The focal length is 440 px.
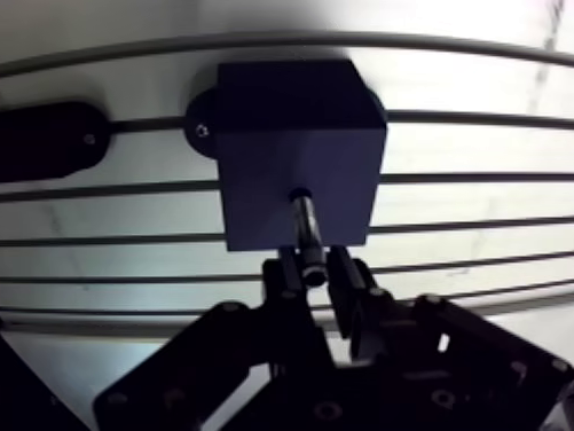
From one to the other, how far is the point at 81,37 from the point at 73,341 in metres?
0.32

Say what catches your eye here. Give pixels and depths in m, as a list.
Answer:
- dark block (296, 149): 0.187 m

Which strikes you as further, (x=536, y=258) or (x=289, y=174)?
(x=536, y=258)

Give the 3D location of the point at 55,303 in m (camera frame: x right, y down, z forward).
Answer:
(-0.217, 0.084, 0.368)

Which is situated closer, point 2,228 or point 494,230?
point 2,228

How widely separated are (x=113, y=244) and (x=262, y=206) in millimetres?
167

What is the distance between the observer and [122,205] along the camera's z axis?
0.29m

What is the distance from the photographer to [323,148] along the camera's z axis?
188 mm

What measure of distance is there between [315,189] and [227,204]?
4.2 cm

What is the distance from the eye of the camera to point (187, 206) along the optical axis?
0.30m

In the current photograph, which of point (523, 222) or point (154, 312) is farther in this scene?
point (154, 312)

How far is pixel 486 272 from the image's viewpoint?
38.4 cm

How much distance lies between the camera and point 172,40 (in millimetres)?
221

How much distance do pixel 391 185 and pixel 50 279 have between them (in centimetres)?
29.6

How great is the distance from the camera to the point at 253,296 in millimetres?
376

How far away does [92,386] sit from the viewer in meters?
0.48

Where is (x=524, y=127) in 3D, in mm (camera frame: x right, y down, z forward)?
(168, -61, 272)

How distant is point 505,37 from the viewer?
22.3cm
